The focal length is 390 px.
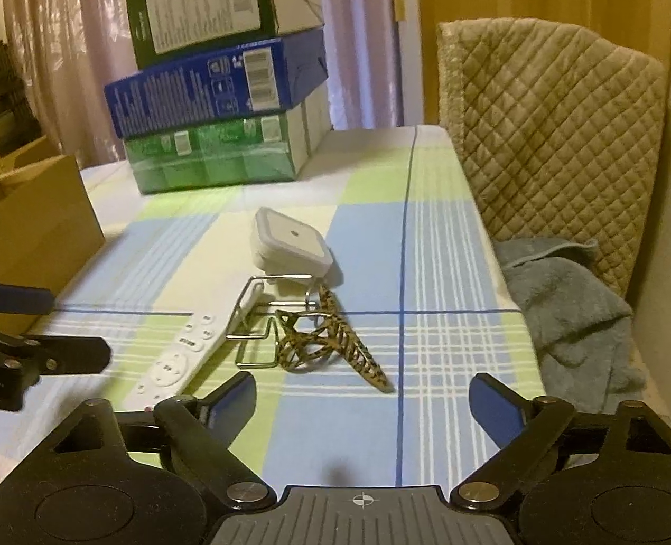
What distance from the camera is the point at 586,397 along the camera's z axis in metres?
0.482

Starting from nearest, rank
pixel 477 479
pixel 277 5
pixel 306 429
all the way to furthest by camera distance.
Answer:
1. pixel 477 479
2. pixel 306 429
3. pixel 277 5

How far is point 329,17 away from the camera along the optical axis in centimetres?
120.0

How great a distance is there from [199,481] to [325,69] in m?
0.650

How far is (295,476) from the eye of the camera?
7.76 inches

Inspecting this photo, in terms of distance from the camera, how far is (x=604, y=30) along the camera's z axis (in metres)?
0.473

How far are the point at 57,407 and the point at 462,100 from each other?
63.3 centimetres

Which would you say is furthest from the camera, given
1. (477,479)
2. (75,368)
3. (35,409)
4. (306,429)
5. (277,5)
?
(277,5)

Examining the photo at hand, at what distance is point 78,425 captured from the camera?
0.231 ft

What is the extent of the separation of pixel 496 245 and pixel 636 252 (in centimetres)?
30.7

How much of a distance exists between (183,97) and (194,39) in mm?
79

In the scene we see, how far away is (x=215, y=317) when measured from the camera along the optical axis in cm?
29.0

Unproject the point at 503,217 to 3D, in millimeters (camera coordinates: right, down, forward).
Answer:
(288, -96, 635)

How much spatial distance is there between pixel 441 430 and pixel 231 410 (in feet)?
0.466

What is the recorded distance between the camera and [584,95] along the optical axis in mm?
505

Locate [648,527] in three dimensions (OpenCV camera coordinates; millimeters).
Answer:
(46, 38, 36)

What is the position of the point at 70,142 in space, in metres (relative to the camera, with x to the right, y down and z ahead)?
(-1.336, -0.652, 1.585)

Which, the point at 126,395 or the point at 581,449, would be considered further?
the point at 126,395

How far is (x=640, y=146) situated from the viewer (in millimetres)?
511

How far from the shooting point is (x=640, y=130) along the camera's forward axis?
499 mm

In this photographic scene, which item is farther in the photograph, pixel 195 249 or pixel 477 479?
pixel 195 249

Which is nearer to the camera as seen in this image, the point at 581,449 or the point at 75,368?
the point at 581,449

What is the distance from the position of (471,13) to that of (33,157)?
134.2cm
